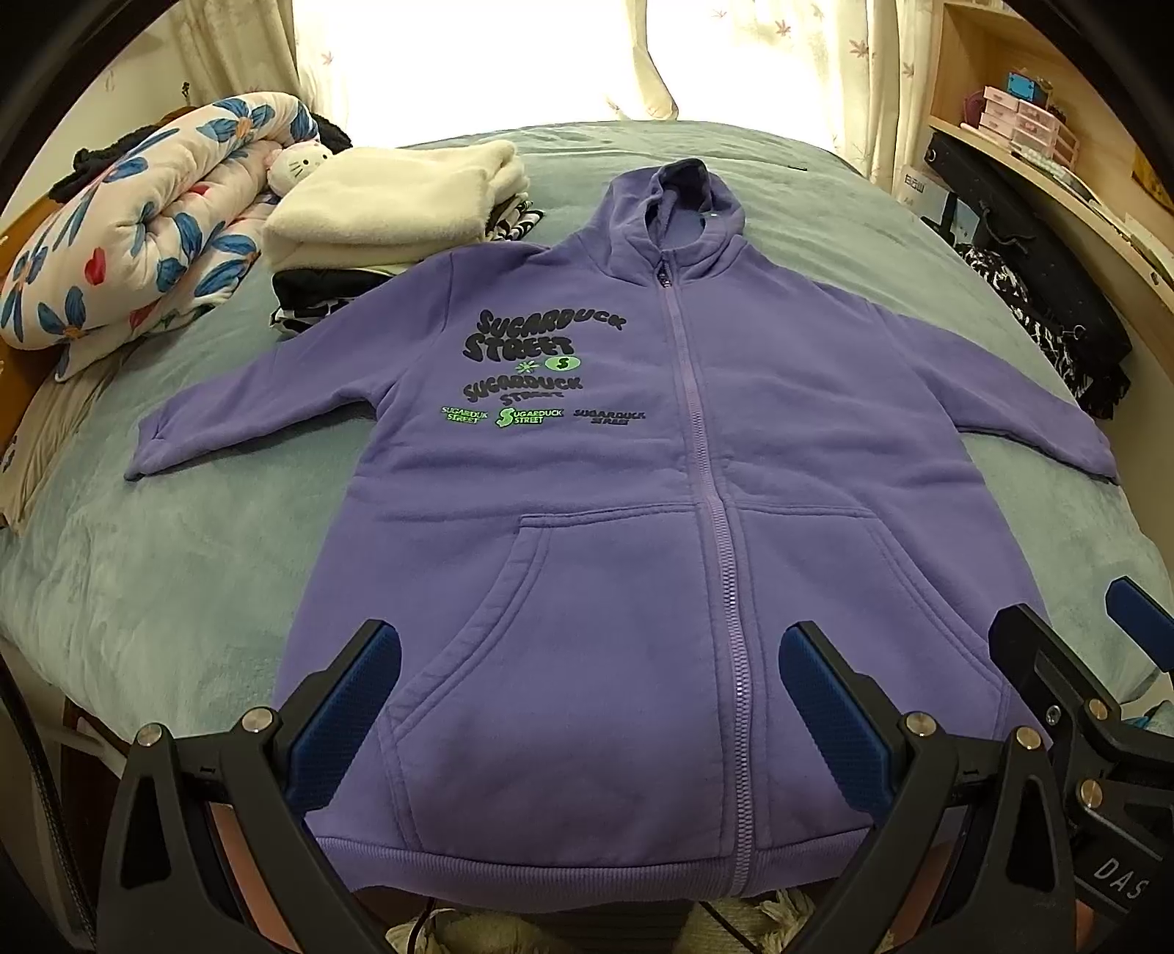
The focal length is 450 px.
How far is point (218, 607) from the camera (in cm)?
24.2
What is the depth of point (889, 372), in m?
0.33
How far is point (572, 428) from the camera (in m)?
0.31
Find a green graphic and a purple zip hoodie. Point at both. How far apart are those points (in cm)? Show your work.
Green graphic: pixel (511, 415), depth ≈ 31.5 cm
Purple zip hoodie: pixel (646, 448), depth ≈ 29.4 cm
Difference across the image ≈ 9.6 cm
Depth difference = 31.5 - 29.4 = 2.1 cm
Total distance = √(difference across the image² + depth difference²) = √(9.6² + 2.1²) = 9.8 cm
